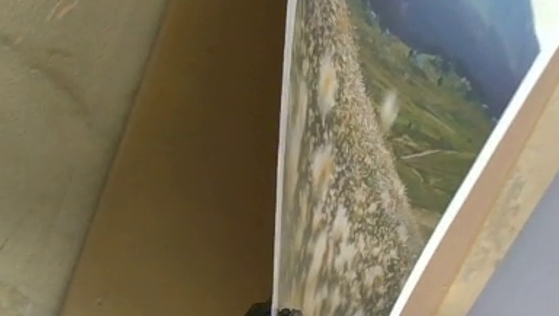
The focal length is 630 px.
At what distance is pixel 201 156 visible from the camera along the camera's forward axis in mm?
227

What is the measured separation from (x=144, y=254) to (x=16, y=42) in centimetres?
9.0

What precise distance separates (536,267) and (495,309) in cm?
5.4

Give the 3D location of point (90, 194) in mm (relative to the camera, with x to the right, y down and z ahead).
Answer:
(-60, 12, 202)

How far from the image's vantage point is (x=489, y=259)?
1.570ft

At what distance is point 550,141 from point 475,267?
0.11 m

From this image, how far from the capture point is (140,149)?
20.7 cm

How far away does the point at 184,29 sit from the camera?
20.0cm

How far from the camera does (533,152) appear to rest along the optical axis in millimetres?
437

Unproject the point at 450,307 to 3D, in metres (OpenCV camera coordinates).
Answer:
(0.131, 0.114, 0.462)

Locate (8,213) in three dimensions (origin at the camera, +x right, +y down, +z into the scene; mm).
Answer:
(-79, 16, 185)

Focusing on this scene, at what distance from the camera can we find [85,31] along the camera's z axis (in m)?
0.18

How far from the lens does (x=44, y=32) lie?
171 mm

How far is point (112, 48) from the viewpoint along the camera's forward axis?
18.6cm

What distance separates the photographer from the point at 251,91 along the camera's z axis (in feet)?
0.75
